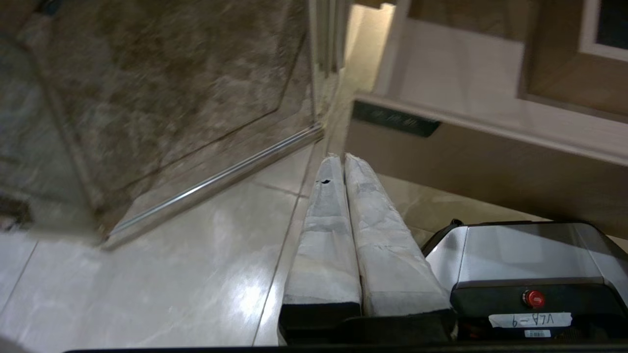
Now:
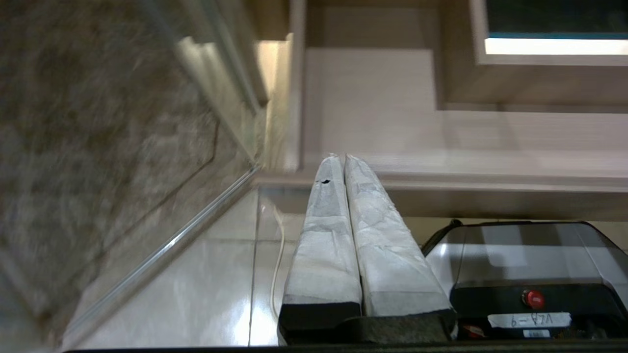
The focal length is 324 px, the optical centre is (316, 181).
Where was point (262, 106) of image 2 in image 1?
[335, 71]
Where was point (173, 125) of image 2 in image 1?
[247, 71]
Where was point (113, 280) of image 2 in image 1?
[162, 196]
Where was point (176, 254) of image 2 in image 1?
[223, 188]
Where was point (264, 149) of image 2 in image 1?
[328, 111]
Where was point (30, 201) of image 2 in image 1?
[106, 109]
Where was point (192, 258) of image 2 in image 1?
[236, 195]
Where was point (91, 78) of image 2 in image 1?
[182, 12]
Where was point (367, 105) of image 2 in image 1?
[448, 79]
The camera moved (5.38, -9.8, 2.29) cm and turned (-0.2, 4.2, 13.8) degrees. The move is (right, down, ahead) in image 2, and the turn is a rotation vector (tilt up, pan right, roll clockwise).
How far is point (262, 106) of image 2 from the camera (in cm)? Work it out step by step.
Same point in image 1: (335, 71)
Lens distortion: small
Without the rotation = (335, 71) rotated by (0.2, -4.2, -13.8) degrees = (284, 71)
Shift in y = 71 - 106 = -35 px
Pixels from centre = 71 - 181 = -110 px
Depth = (focal length * move down - pixels from centre * move ahead) / shift = (324 * (-9.8) - (-110) * 2.29) / (-35) = (-3175.2 - (-251.9)) / (-35) = -2923.3 / (-35) = 83.5 cm
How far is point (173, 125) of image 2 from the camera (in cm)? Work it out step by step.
Same point in image 1: (247, 71)
Lens distortion: small
Without the rotation = (247, 71) rotated by (0.2, -4.2, -13.8) degrees = (197, 90)
Shift in y = 90 - 125 = -35 px
Pixels from centre = 90 - 181 = -91 px
Depth = (focal length * move down - pixels from centre * move ahead) / shift = (324 * (-9.8) - (-91) * 2.29) / (-35) = (-3175.2 - (-208.39)) / (-35) = -2966.81 / (-35) = 84.8 cm
